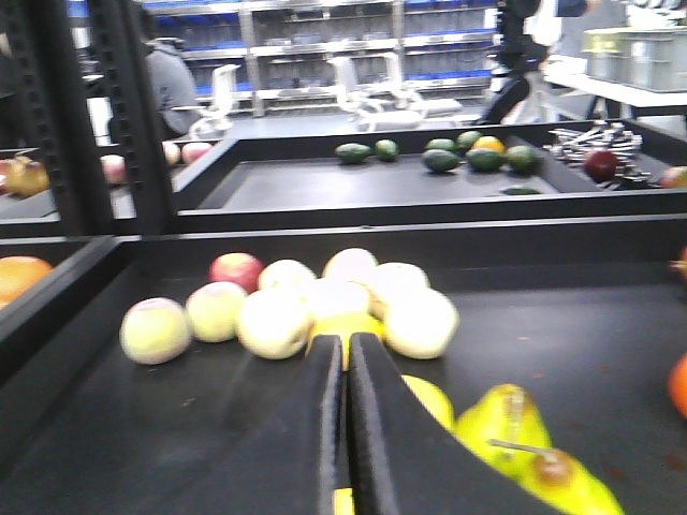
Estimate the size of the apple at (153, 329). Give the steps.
Real size ≈ 8.0 cm
Opposite edges: (143, 300), (164, 362)
Size in pixels = √((164 − 143)² + (362 − 300)²) = 65 px
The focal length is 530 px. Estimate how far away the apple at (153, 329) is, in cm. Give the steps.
Depth = focal length × real size / size in pixels = 530 × 8.0 / 65 = 65.2 cm
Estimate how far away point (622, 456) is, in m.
0.465
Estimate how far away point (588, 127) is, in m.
1.523
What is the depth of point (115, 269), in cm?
82.5
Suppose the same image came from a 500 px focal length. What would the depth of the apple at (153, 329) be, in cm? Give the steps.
Depth = focal length × real size / size in pixels = 500 × 8.0 / 65 = 61.5 cm
